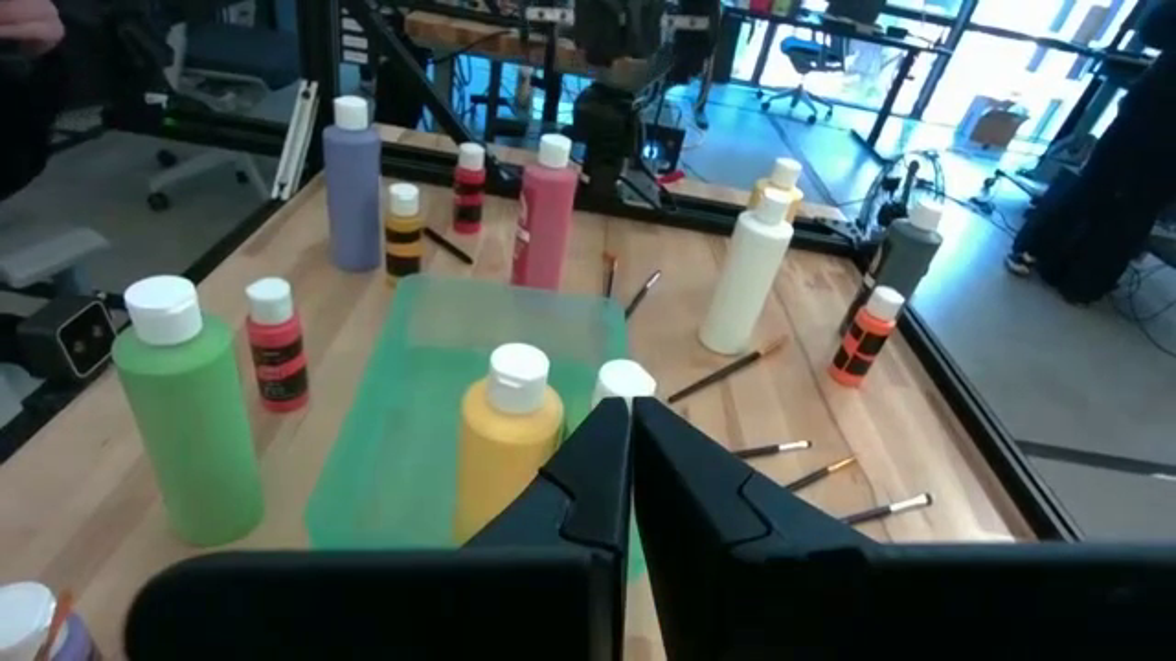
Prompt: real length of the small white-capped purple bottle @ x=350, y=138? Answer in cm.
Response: 16.4

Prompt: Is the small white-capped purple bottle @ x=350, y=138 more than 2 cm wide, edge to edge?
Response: Yes

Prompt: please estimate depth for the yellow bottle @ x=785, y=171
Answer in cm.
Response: 59.6

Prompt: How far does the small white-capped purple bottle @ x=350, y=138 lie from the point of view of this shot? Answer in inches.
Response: 20.5

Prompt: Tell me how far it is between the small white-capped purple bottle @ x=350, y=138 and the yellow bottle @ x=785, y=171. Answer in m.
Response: 0.413

